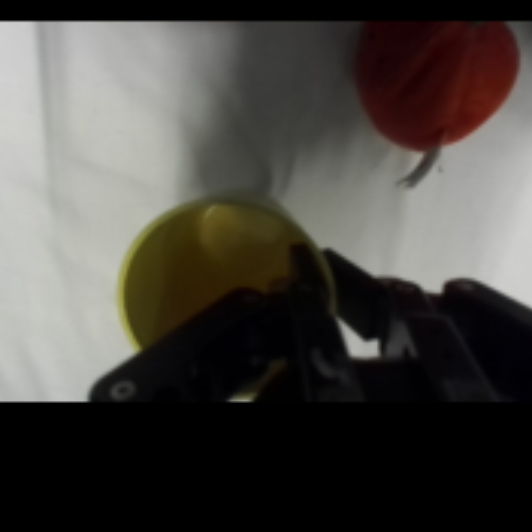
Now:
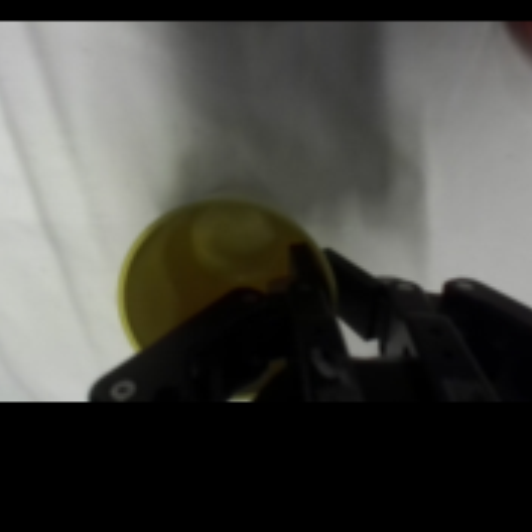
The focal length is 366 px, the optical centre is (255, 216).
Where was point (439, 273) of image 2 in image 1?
hidden
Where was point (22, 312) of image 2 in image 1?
out of view
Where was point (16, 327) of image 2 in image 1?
out of view
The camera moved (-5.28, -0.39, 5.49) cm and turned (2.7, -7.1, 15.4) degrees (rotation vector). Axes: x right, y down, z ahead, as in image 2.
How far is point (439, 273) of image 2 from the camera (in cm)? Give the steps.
Match in image 1: hidden, so can't triangulate
Estimated depth ≈ 21.1 cm
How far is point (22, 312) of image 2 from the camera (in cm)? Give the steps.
Match in image 1: out of view, so can't triangulate
Estimated depth ≈ 22.3 cm
